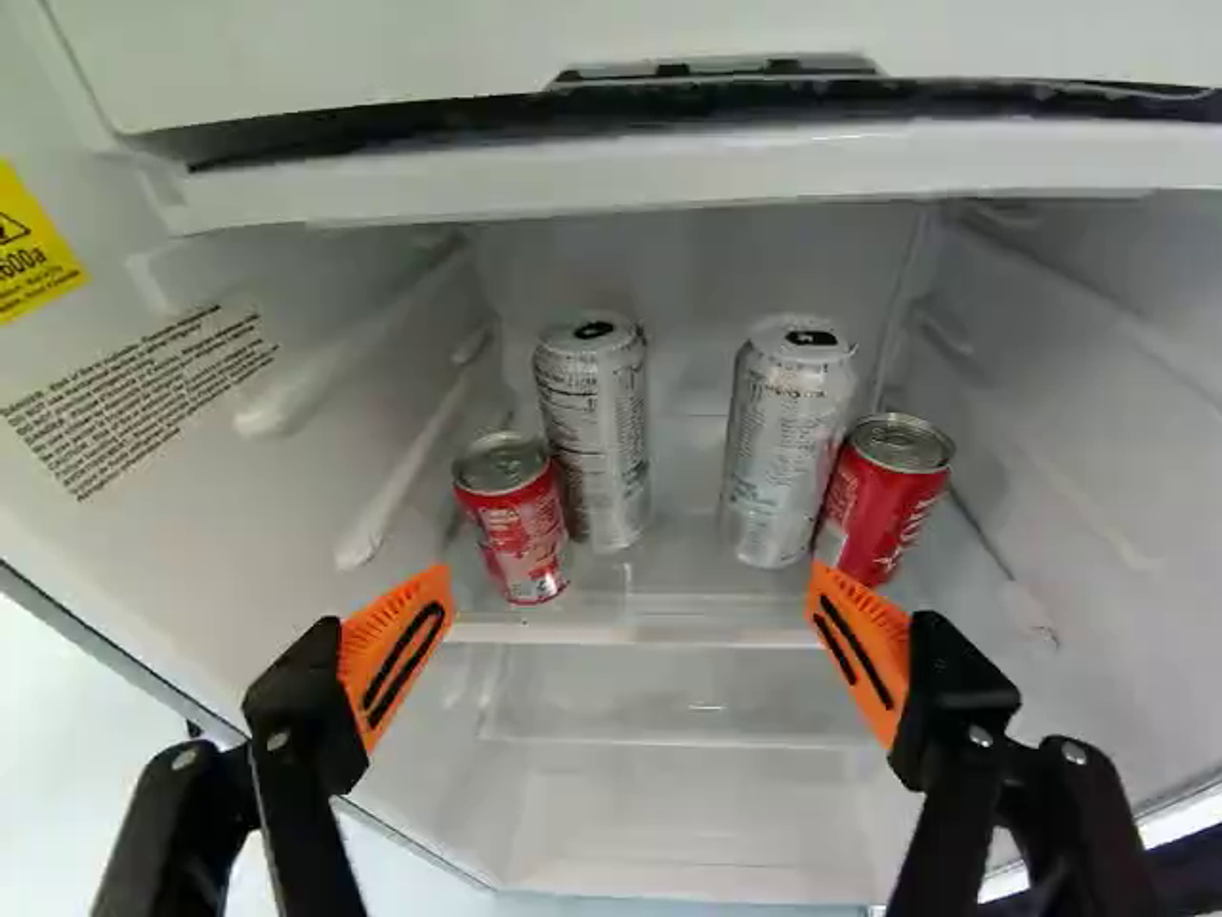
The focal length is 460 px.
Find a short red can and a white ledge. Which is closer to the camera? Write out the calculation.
Short red can: at (512, 522), depth: about 25.4 cm
White ledge: at (669, 161), depth: about 12.9 cm
Comparison: 12.9 < 25.4
Closer: white ledge
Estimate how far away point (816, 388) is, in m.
0.224
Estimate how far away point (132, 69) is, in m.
0.110
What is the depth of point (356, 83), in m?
0.114
